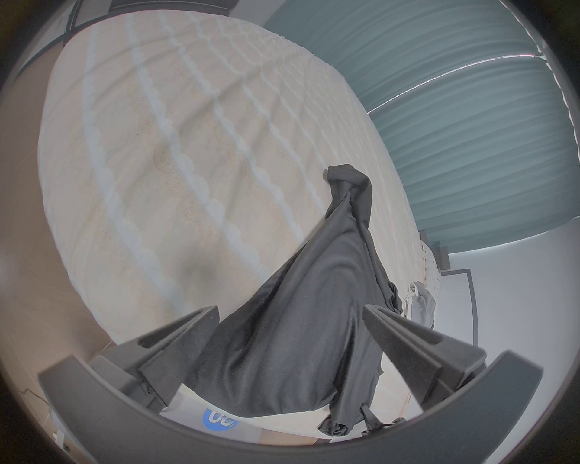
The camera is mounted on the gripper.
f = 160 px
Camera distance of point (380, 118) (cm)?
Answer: About 109.7 centimeters from the camera.
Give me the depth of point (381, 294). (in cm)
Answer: Estimated at 33.5 centimeters.
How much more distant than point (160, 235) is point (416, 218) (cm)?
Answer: It's 127.5 centimeters deeper.
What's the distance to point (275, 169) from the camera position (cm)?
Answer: 20.1 centimeters from the camera.
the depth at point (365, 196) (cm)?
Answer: About 28.8 centimeters.
